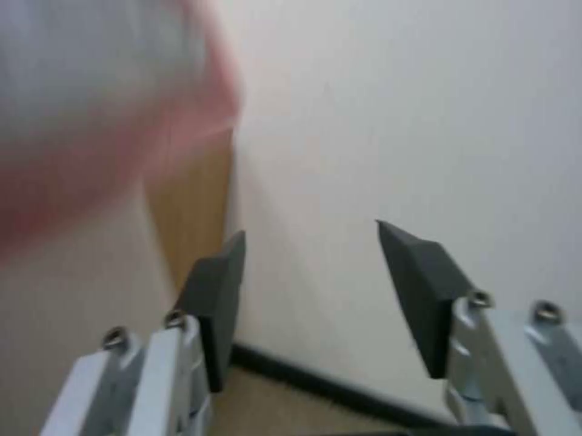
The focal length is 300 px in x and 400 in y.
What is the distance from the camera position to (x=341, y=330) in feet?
2.256

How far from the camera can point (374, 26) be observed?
53.6 centimetres

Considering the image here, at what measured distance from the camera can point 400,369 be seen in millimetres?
687

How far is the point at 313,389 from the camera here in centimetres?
74.5

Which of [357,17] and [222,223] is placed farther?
[222,223]

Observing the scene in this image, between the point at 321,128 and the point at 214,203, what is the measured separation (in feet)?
0.789

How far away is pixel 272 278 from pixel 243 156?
21.8 cm

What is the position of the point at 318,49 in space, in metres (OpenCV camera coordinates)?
(0.052, -0.244, 0.561)

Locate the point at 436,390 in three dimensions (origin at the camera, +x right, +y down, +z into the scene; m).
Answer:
(0.338, 0.298, 0.681)

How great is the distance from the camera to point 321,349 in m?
0.710

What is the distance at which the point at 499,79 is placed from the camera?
52.2 cm

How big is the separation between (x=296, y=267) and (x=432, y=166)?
12.73 inches

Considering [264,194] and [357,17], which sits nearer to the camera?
[357,17]

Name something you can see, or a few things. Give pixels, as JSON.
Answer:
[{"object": "bag", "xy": [91, 121]}]

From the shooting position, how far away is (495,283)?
603 millimetres

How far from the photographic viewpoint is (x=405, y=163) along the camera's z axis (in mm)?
581

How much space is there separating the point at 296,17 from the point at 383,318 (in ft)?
1.661

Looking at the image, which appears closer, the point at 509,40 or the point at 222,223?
the point at 509,40
